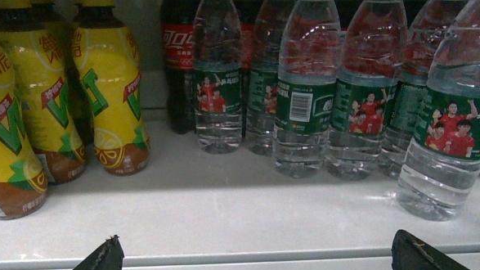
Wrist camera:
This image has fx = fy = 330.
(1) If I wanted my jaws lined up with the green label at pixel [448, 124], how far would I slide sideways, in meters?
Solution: 0.182 meters to the right
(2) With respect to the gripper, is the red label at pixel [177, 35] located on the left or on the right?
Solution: Left
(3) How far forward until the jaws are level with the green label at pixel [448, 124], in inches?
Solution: 7.5 inches
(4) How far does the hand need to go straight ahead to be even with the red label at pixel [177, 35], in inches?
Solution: 15.7 inches
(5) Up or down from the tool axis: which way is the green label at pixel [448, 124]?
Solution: Down
